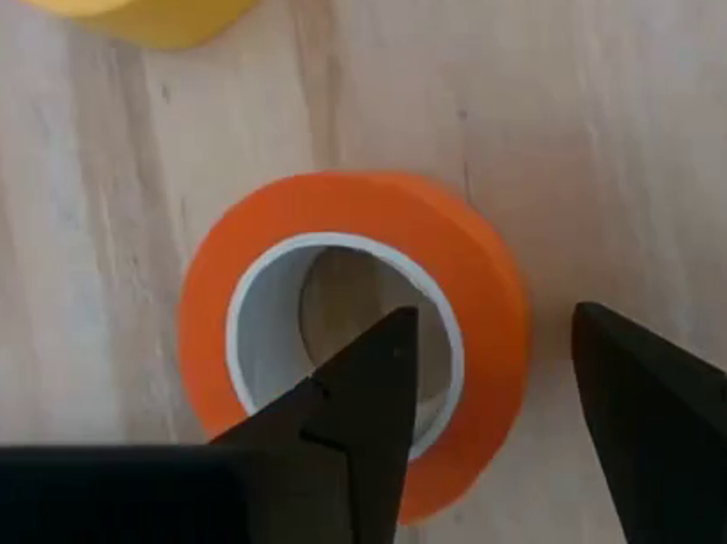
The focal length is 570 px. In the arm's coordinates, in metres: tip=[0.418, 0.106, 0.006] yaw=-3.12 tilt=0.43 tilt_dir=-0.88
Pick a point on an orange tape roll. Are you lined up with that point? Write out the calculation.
Orange tape roll: at (387, 215)
Going straight down, the gripper lands at: (494, 324)
Error right in the picture ≈ -0.014 m
Error up in the picture ≈ 0.020 m
Picture right, in the arm's axes = (cos(yaw), sin(yaw)) = (cos(-3.12), sin(-3.12)) = (-1.000, -0.022)
Picture up, in the arm's axes = (-sin(yaw), cos(yaw)) = (0.022, -1.000)
Move = error right * picture right + error up * picture up = -0.014 * (-1.000, -0.022) + 0.020 * (0.022, -1.000) = (0.014, -0.020) m
New position = tip + move = (0.418, 0.106) + (0.014, -0.020) = (0.432, 0.086) m
Distance to move = sqrt(0.014^2 + (-0.020)^2) = 0.024 m
Lined up (within 0.02 m)? 0.024 >= 0.02, so no
